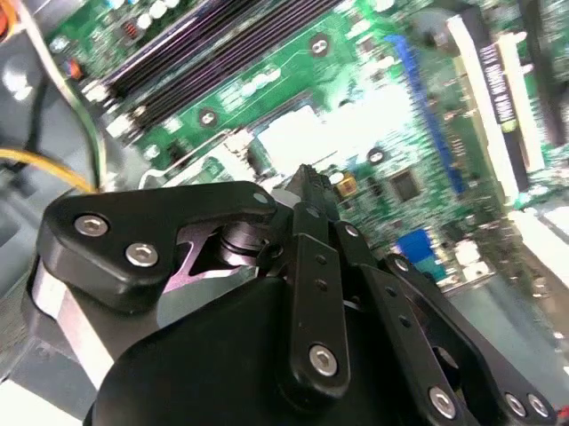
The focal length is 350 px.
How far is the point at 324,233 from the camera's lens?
11.2cm

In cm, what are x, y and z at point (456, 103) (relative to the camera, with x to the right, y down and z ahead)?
(7.2, -4.5, 14.6)

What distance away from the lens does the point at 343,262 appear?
0.109 meters

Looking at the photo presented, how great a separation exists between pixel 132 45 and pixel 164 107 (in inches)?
1.38

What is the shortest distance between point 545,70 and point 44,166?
0.270 m

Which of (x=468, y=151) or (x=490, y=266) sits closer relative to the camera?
(x=468, y=151)

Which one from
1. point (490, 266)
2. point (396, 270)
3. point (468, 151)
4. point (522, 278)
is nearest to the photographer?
point (396, 270)

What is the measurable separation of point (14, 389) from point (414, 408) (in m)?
0.120

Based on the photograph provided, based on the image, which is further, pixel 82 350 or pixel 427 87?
pixel 427 87

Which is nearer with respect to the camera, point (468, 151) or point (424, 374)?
point (424, 374)

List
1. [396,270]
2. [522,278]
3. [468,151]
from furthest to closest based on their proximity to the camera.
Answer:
1. [522,278]
2. [468,151]
3. [396,270]

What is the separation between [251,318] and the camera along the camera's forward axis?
73 millimetres

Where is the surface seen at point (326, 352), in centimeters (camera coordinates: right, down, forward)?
(0.8, 2.6, 6.5)

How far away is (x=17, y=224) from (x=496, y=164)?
0.293 meters

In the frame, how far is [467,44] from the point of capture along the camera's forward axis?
0.409 ft

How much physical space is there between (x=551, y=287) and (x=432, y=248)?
0.076 metres

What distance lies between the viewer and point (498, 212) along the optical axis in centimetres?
16.9

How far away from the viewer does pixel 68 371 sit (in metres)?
0.126

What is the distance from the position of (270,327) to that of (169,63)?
16.5 centimetres

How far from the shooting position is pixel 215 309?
0.237 ft

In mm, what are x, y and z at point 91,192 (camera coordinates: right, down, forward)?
(-115, -11, 208)

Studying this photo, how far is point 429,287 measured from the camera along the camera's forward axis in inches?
4.55

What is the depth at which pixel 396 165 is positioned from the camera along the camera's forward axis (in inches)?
8.85
